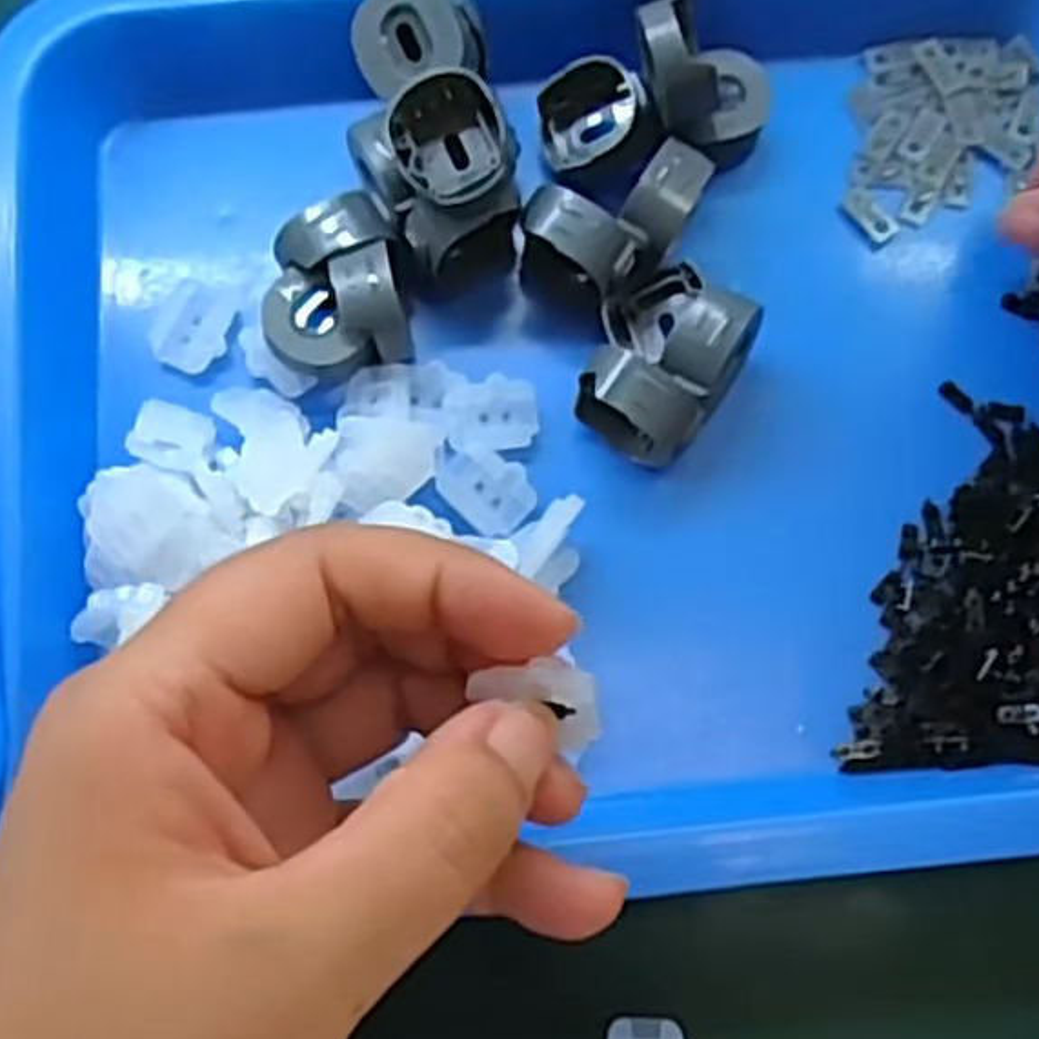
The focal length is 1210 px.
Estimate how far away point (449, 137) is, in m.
0.26
